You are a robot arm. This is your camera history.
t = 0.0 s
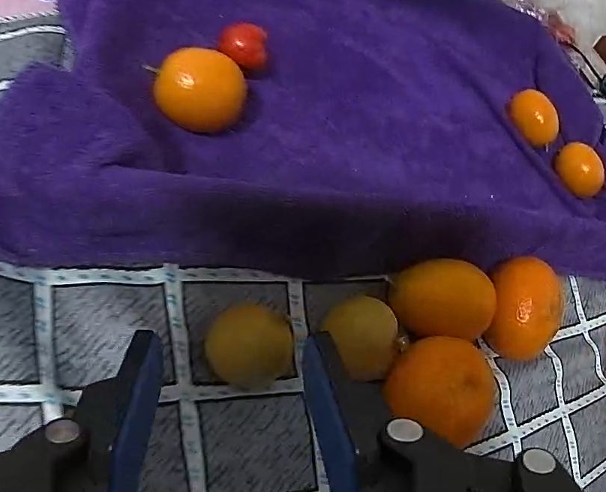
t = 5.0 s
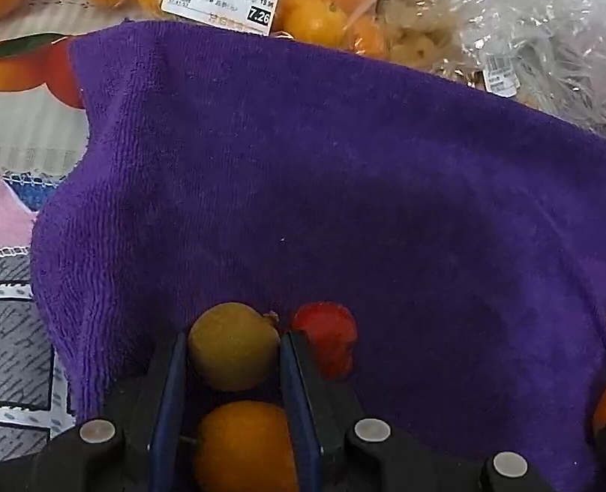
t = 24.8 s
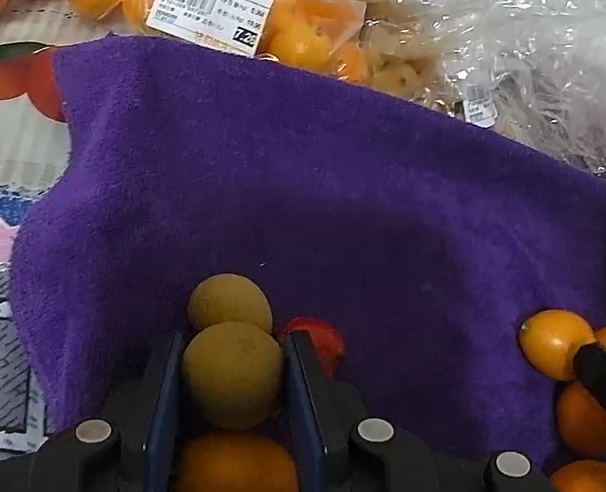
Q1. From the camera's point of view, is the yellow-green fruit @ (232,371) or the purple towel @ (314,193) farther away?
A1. The purple towel

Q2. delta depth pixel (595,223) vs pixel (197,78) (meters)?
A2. 0.113 m

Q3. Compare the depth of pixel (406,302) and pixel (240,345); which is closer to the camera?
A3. Pixel (240,345)

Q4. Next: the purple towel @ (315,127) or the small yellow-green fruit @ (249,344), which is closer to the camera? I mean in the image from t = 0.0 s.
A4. The small yellow-green fruit

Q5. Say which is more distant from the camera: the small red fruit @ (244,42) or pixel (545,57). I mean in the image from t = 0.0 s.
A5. Pixel (545,57)

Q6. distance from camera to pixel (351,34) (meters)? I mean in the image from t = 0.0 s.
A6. 0.247 m

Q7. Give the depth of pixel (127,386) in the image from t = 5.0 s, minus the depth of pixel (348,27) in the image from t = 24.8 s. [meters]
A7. -0.127 m

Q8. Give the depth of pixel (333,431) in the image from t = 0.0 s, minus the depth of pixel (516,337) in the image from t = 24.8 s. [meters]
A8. -0.117 m

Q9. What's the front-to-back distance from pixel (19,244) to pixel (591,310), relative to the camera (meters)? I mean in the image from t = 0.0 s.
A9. 0.108 m

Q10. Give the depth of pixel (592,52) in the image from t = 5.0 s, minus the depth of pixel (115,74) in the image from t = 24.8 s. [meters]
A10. 0.068 m

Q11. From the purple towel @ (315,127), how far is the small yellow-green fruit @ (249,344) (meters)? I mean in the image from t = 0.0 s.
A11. 0.108 m

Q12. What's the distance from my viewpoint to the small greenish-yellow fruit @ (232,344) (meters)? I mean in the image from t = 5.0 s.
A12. 0.117 m

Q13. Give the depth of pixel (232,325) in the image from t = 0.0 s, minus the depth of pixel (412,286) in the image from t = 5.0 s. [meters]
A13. -0.046 m

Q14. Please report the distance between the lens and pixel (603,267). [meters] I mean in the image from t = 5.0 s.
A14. 0.230 m

